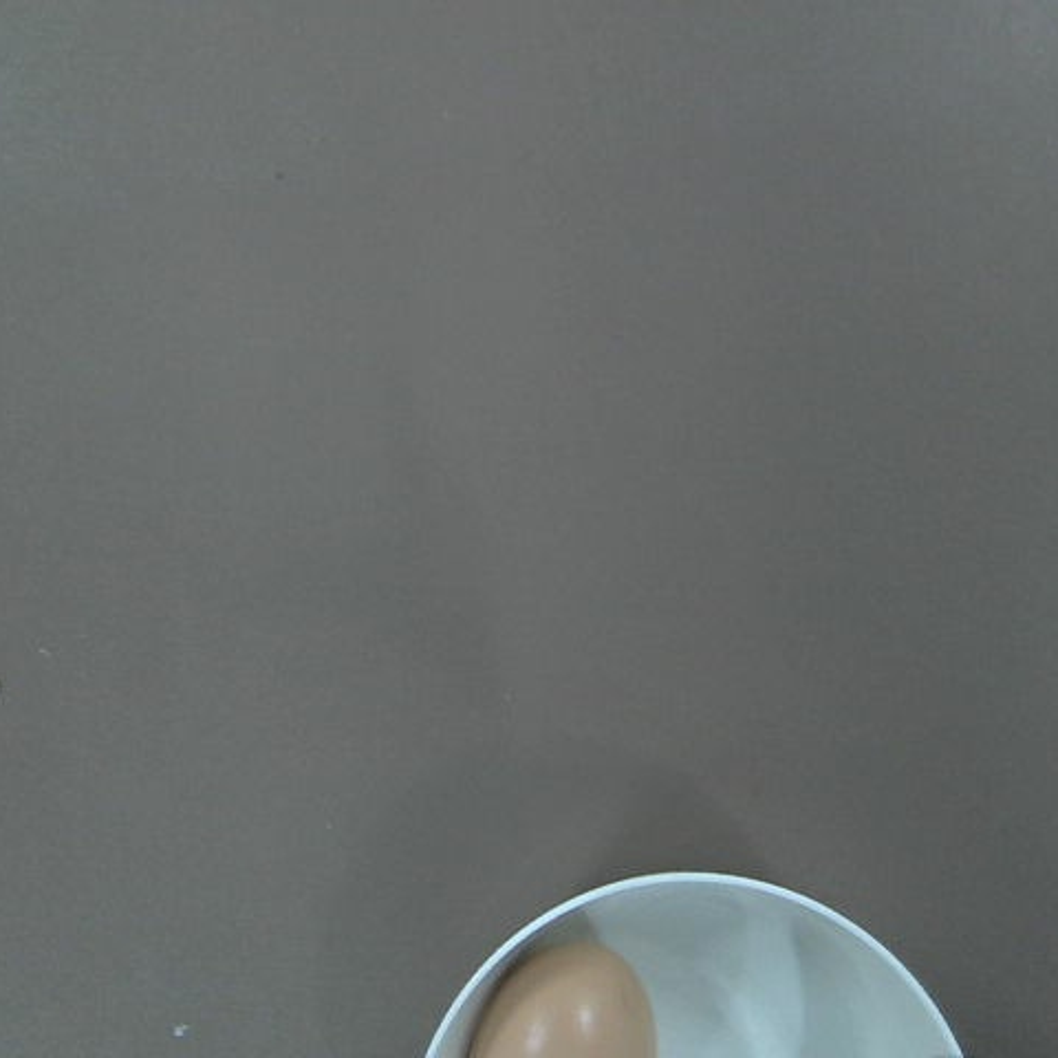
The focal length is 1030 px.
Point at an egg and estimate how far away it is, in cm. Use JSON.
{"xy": [571, 1001], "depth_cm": 23.4}
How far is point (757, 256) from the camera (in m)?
0.271
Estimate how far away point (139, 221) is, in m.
0.278
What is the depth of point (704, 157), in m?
0.273
